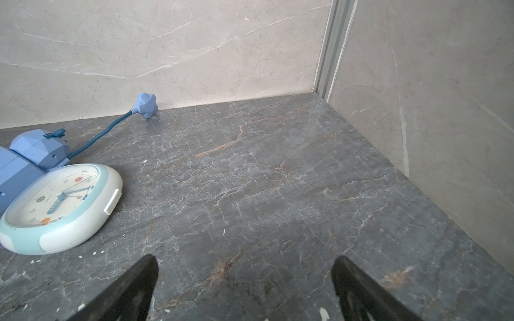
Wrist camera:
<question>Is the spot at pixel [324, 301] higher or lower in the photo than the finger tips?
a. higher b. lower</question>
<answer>b</answer>
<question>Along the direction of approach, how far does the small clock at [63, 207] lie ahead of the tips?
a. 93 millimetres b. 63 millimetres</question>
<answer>a</answer>
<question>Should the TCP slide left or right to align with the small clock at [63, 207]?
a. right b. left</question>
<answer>b</answer>
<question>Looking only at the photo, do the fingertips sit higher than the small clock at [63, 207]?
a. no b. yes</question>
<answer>a</answer>
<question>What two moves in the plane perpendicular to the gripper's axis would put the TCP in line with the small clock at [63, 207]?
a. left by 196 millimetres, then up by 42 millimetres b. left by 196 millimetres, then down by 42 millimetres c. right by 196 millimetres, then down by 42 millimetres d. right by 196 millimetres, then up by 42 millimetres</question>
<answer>b</answer>
